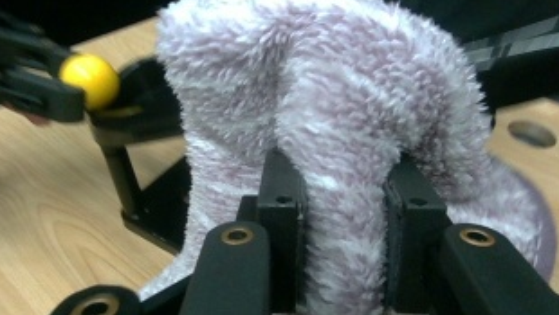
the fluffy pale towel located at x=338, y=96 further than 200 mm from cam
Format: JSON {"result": false}
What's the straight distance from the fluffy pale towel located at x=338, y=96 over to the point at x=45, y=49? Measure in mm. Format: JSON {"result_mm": 239}
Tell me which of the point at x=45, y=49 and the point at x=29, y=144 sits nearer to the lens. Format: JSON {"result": "point at x=45, y=49"}
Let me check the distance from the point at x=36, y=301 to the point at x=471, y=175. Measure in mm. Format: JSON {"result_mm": 290}
